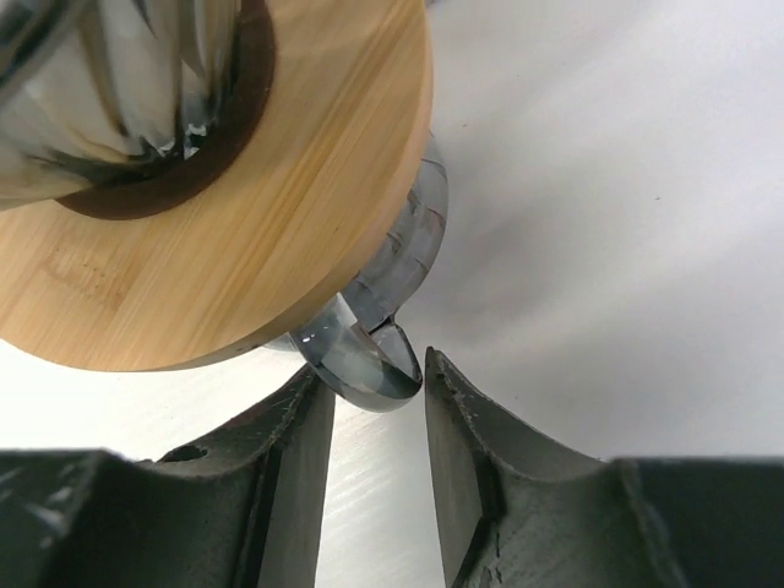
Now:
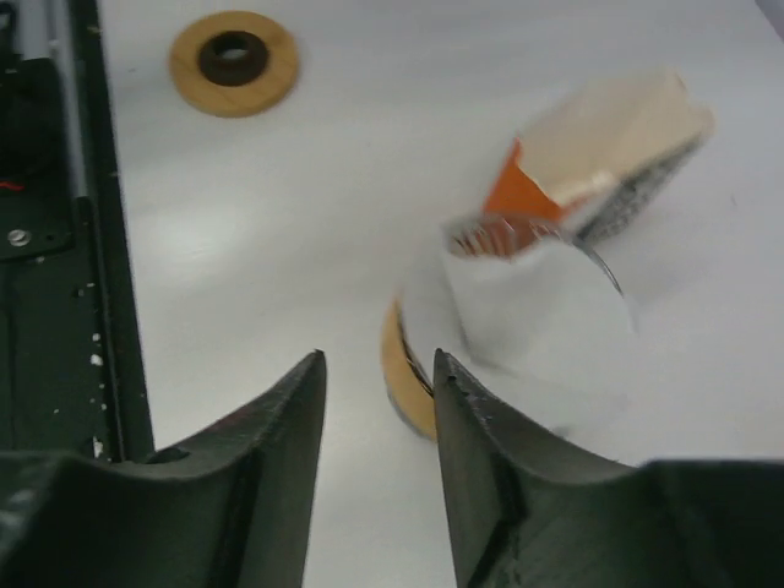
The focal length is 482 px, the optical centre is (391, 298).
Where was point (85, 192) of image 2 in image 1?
out of view
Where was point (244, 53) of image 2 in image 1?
out of view
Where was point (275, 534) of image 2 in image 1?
on the gripper
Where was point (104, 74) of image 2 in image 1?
out of view
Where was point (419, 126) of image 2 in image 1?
out of view
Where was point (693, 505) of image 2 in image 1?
on the gripper
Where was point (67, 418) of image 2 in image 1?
out of view
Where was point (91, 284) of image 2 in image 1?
out of view
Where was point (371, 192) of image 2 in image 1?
out of view
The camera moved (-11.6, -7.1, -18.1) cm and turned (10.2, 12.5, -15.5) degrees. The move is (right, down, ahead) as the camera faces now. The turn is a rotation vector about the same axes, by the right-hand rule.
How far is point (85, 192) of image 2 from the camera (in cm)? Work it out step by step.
In image 1: out of view, so can't triangulate
Estimated depth ≈ 40.5 cm
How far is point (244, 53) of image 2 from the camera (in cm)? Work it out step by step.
In image 1: out of view, so can't triangulate
Estimated depth ≈ 46.0 cm
